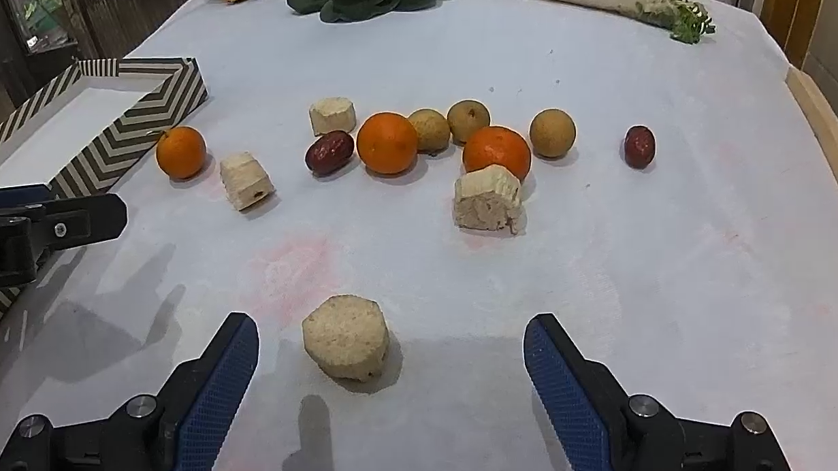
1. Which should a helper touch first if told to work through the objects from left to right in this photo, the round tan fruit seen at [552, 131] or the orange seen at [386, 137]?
the orange
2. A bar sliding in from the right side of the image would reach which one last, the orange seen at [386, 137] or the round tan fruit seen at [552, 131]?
the orange
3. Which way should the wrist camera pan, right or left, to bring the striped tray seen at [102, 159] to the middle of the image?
left
